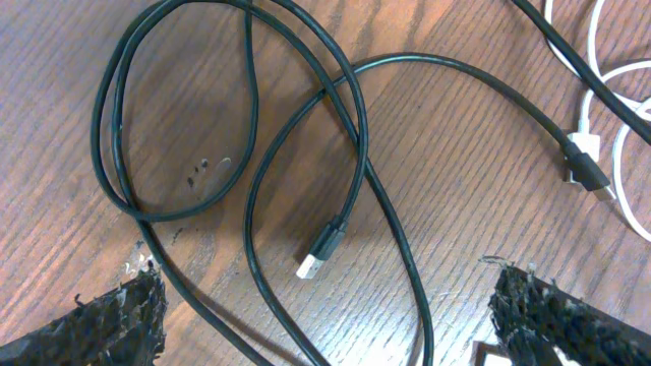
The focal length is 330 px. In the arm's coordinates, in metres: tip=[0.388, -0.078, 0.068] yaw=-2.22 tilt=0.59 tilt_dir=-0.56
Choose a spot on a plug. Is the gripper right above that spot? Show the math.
Plug: at (327, 243)
Going straight down, the gripper lands at: (330, 273)
Gap right in the image: about -0.001 m
Gap up in the image: about 0.015 m
Image right, in the arm's axes = (cos(yaw), sin(yaw)) = (cos(-2.22), sin(-2.22)) = (-0.605, -0.797)
Image up, in the arm's axes = (-sin(yaw), cos(yaw)) = (0.797, -0.605)
Move = gap right * image right + gap up * image up = -0.001 * (-0.605, -0.797) + 0.015 * (0.797, -0.605) = (0.013, -0.008) m
New position = tip + move = (0.388, -0.078) + (0.013, -0.008) = (0.401, -0.086) m
Length of the move = sqrt(0.013^2 + (-0.008)^2) = 0.015 m
Lined up (within 0.02 m)? 0.015 < 0.02, so yes
